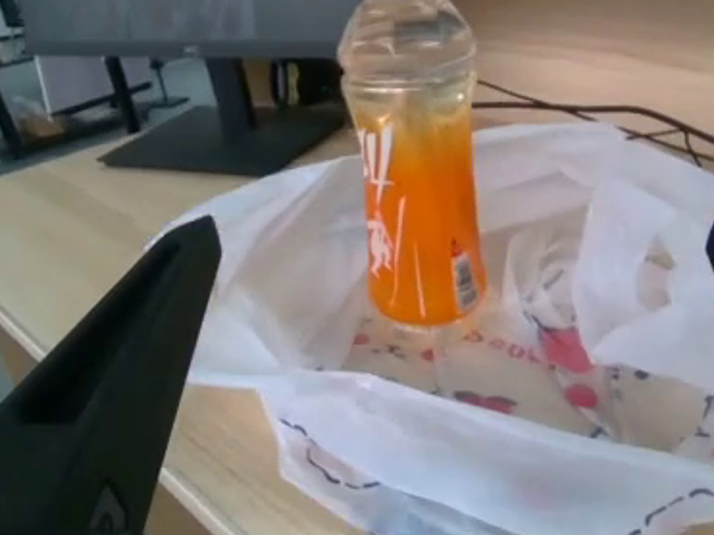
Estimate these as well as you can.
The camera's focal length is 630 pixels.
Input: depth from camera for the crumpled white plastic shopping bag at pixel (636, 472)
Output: Maybe 22.0 centimeters.
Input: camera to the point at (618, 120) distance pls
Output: It's roughly 57.8 centimeters from the lens.
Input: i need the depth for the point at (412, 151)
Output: I'd estimate 31.0 centimeters.
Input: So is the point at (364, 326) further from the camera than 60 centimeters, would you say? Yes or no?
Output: no
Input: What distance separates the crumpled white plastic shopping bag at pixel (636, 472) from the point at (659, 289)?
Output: I get 9.4 centimeters.
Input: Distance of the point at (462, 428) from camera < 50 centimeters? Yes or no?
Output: yes
